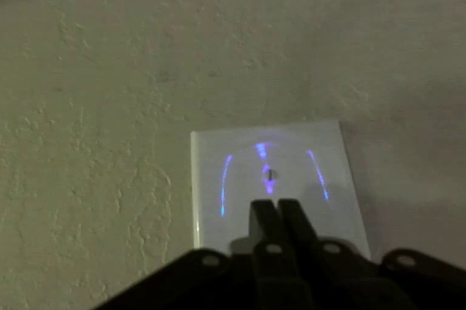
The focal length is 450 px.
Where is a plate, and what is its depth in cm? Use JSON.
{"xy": [297, 157], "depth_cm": 23.6}
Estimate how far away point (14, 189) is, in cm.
24.7
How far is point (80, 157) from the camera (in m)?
0.251
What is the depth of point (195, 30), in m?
0.286
